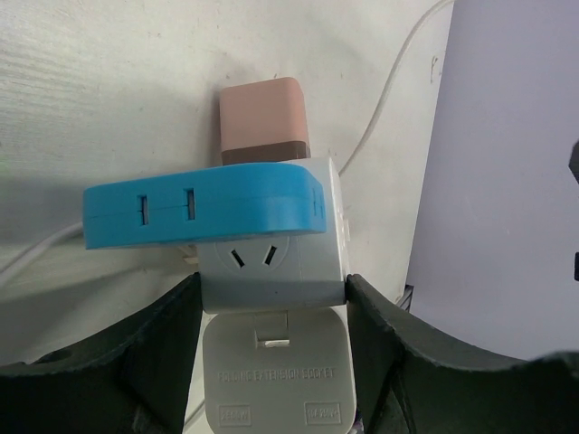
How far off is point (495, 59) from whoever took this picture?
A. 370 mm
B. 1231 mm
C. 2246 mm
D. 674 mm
D.
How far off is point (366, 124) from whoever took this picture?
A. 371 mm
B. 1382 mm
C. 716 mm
A.
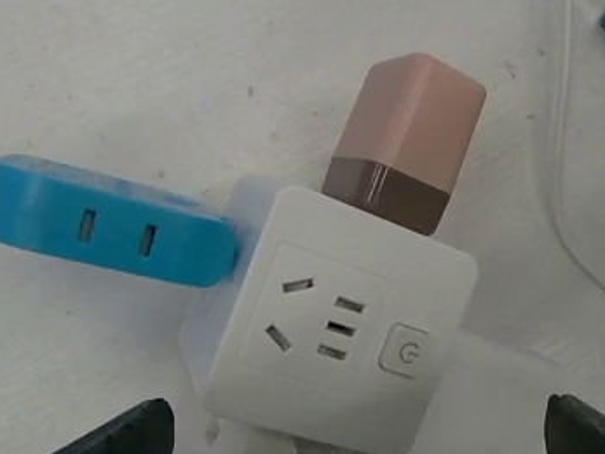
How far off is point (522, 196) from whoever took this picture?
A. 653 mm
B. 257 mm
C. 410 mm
B.
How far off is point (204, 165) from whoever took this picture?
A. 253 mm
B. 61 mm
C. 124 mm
A.
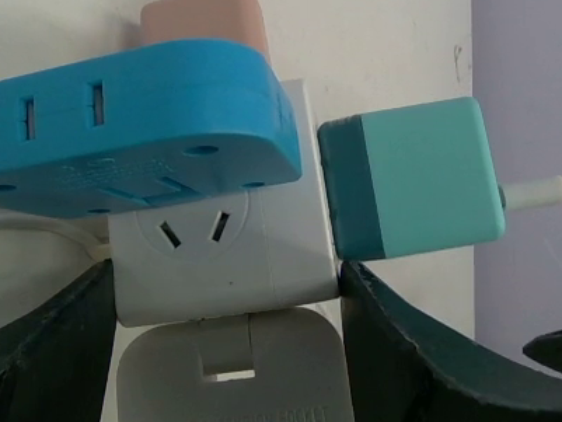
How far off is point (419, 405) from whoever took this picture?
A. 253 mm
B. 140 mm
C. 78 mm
C.
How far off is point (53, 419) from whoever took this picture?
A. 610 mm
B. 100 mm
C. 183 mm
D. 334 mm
B.
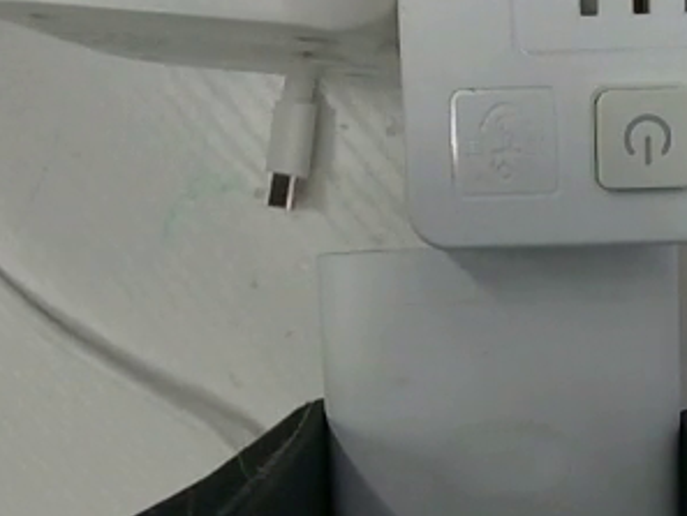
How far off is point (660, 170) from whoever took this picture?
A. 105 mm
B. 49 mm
A.
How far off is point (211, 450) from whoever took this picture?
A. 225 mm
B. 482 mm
A.
